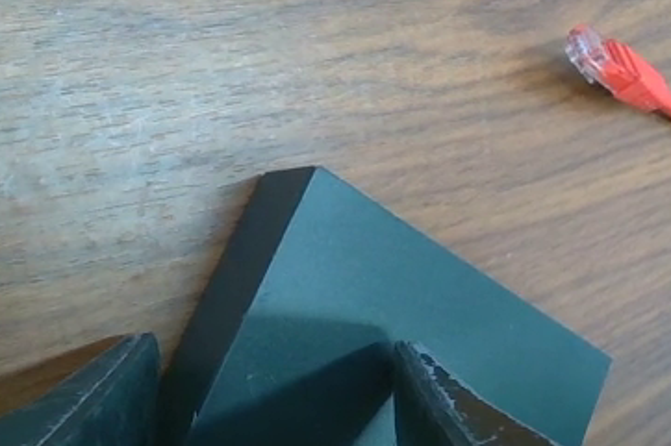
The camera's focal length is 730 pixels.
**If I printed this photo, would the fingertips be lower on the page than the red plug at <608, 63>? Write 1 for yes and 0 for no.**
1

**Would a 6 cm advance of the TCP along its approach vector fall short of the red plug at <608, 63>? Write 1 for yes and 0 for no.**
1

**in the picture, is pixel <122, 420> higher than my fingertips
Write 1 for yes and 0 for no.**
0

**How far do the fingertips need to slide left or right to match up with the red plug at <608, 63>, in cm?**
9.6 cm right

